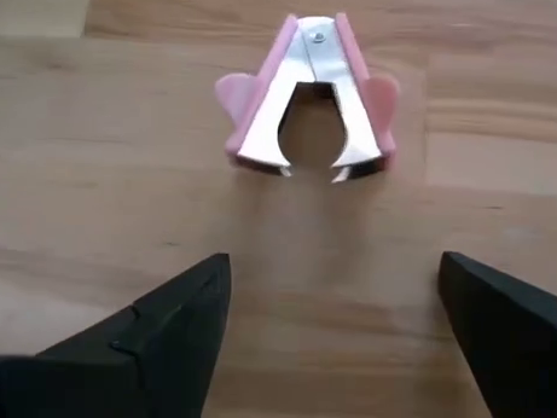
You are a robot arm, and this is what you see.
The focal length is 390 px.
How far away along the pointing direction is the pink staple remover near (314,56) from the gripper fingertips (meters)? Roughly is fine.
about 0.03 m
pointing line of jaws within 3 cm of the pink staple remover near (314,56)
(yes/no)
no
